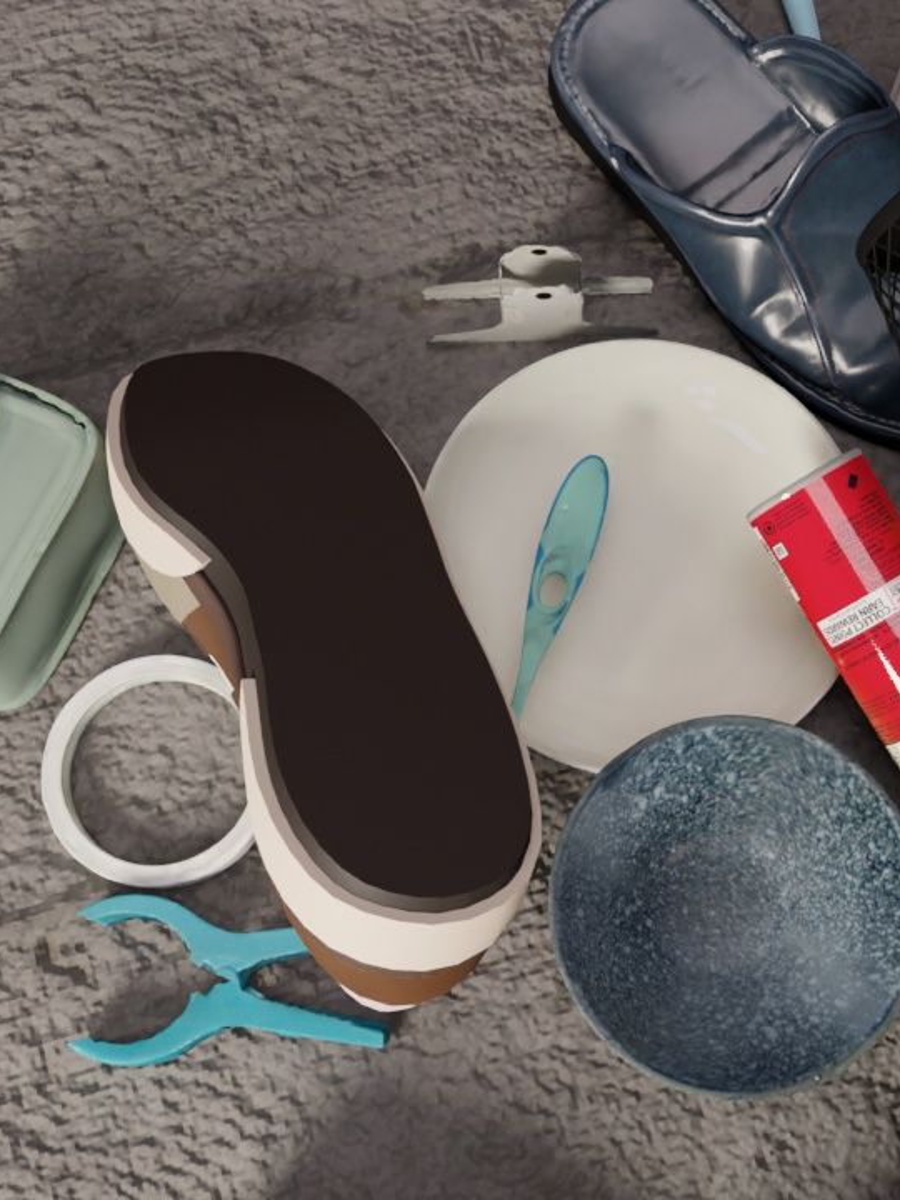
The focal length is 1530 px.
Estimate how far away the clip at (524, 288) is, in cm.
64.3
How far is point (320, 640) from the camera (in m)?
0.53
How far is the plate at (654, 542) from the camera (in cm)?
62.3
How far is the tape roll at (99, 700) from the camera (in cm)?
60.9
